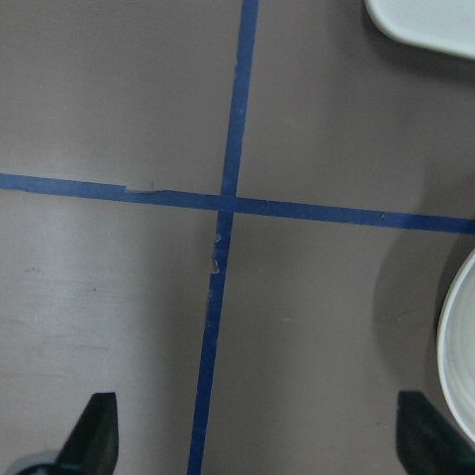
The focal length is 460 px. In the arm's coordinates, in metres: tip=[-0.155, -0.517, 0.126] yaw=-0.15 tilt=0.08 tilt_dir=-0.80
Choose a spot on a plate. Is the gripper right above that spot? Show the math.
Plate: at (468, 340)
Spot straight below the gripper: (223, 291)
Error right in the picture ≈ 0.163 m
Error up in the picture ≈ -0.036 m
Picture right, in the arm's axes = (cos(yaw), sin(yaw)) = (cos(-0.15), sin(-0.15)) = (0.989, -0.149)
Picture up, in the arm's axes = (-sin(yaw), cos(yaw)) = (0.149, 0.989)
Move = error right * picture right + error up * picture up = 0.163 * (0.989, -0.149) + (-0.036) * (0.149, 0.989) = (0.156, -0.060) m
Target = tip + move = (-0.155, -0.517) + (0.156, -0.060) = (0.001, -0.577) m
Distance to move = sqrt(0.156^2 + (-0.060)^2) = 0.167 m
Lined up (within 0.02 m)? 0.167 >= 0.02, so no
